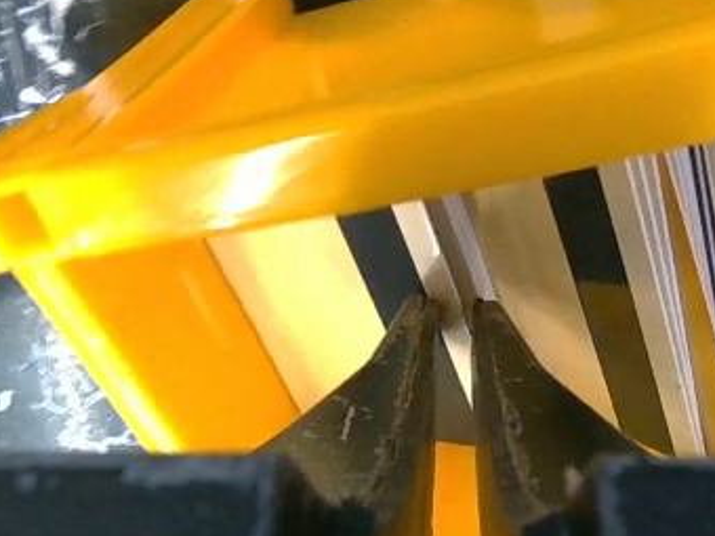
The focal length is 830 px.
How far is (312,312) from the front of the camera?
0.18 meters

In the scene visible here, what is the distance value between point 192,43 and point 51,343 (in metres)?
0.12

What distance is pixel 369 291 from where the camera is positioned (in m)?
0.18

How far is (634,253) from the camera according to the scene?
0.527ft

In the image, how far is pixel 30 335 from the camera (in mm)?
218

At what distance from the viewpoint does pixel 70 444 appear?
243mm

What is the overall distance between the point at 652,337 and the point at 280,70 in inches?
3.92

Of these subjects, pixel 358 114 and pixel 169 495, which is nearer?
pixel 169 495

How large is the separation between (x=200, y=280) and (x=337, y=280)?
28 millimetres

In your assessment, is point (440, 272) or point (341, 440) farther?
point (440, 272)

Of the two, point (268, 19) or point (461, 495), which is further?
point (461, 495)

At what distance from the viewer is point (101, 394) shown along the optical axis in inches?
8.96

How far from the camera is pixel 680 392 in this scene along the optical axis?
0.18 metres

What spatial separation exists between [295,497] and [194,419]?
0.12 m

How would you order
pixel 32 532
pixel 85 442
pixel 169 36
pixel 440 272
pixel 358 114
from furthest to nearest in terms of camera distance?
pixel 85 442 > pixel 440 272 > pixel 169 36 > pixel 358 114 > pixel 32 532

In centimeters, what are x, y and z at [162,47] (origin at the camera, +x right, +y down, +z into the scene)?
(-2.8, -3.2, 12.1)

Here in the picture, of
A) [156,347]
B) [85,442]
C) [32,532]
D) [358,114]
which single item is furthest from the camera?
[85,442]

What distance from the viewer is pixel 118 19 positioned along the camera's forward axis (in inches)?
6.24

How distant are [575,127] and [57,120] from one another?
0.216 feet

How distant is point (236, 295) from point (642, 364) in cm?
8.9

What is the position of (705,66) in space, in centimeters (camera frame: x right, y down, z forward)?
(2.8, -1.6, 6.3)

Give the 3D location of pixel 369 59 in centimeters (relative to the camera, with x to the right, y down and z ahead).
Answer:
(0.2, -2.9, 11.4)

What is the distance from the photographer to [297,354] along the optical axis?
0.19 meters
